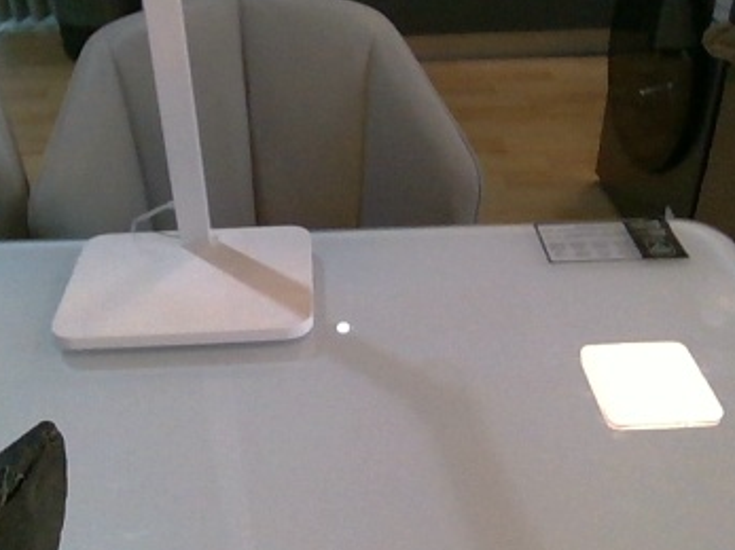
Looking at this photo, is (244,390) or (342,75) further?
(342,75)

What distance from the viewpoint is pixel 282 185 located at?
1.050m

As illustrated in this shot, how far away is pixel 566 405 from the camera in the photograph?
65.1 cm

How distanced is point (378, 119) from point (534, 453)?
524 mm

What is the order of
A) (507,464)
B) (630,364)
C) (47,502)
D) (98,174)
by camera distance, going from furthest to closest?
(98,174) → (630,364) → (507,464) → (47,502)

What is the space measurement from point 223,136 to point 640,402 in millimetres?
600

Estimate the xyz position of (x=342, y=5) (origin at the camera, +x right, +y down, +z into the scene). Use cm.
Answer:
(-3.1, -32.8, 102.0)

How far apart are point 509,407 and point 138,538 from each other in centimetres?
28.7

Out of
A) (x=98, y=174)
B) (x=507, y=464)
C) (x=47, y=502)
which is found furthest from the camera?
(x=98, y=174)

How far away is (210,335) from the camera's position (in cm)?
70.3

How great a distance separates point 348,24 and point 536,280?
0.413 meters

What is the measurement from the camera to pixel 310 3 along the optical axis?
3.326 feet

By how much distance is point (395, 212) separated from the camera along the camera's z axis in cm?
102.1

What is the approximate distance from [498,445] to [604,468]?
7.5 centimetres

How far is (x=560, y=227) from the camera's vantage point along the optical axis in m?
0.877

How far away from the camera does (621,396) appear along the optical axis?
66.0cm

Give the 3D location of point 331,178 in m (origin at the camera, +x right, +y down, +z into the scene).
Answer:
(-0.045, -0.119, 1.044)

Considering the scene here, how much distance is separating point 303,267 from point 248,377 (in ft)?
0.448

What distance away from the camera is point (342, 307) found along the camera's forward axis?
0.762 m

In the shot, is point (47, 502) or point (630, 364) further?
point (630, 364)

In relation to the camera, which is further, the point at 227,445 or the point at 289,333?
the point at 289,333

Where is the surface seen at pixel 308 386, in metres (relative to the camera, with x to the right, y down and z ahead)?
(-0.047, 0.089, 0.673)

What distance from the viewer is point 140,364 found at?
0.697 m
